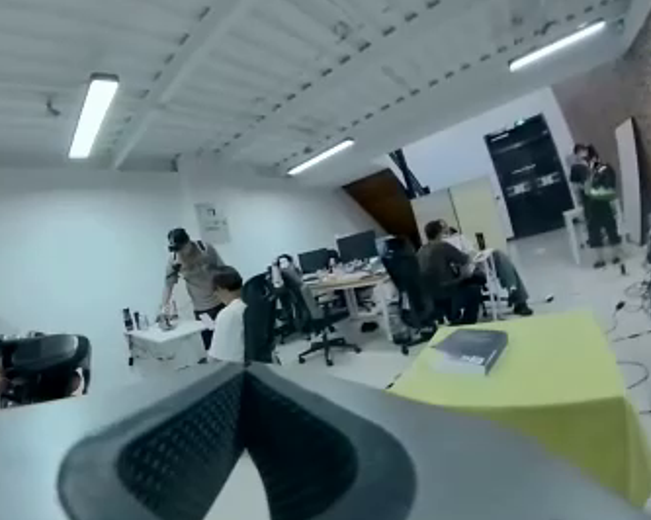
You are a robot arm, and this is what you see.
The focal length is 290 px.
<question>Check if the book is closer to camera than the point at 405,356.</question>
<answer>Yes.</answer>
